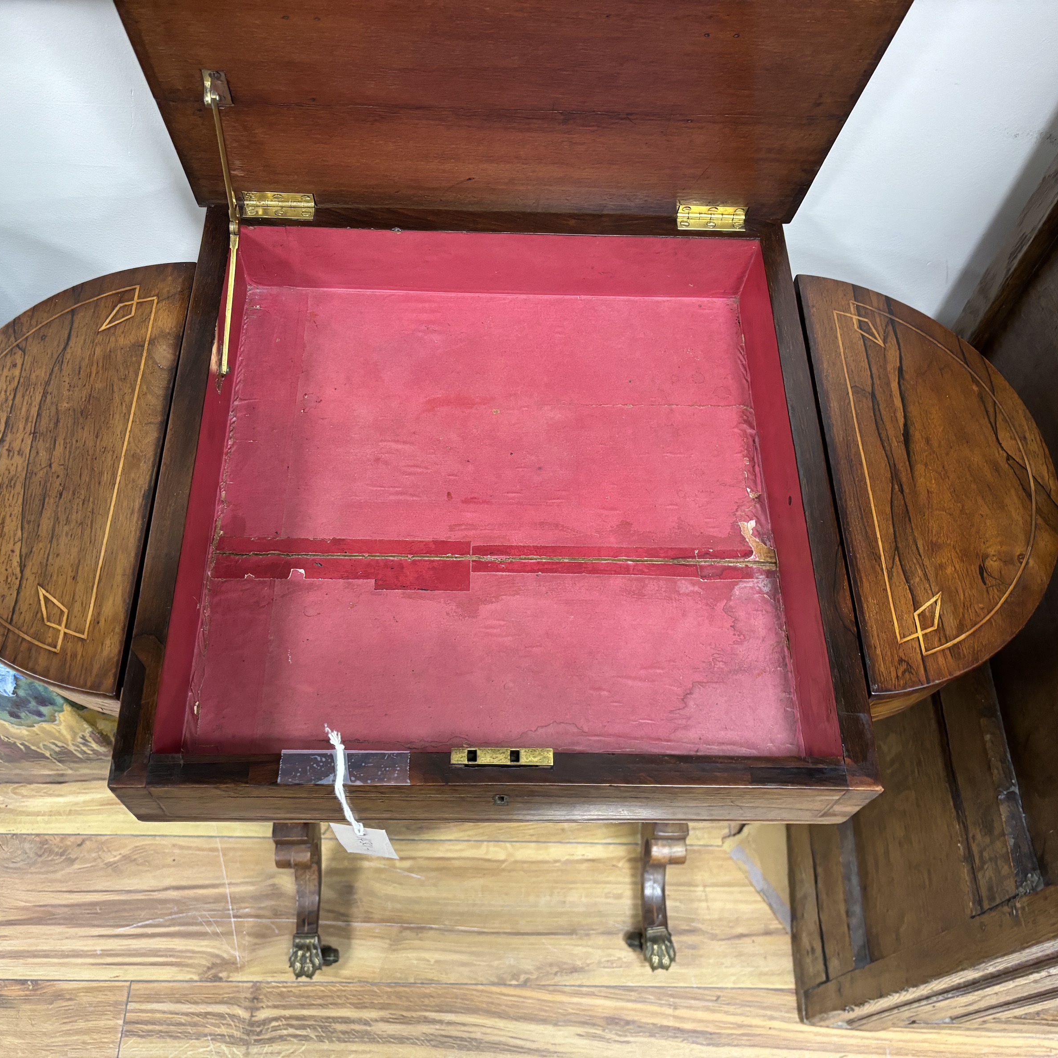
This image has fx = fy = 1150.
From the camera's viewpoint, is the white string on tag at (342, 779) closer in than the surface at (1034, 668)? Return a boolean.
True

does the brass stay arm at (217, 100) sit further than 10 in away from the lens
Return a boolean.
True

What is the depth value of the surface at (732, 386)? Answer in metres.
0.925 m.

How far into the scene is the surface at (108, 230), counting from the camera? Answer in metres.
1.081 m.

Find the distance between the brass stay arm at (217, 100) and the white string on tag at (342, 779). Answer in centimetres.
45.9 cm.

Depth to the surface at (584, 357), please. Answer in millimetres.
936 mm.

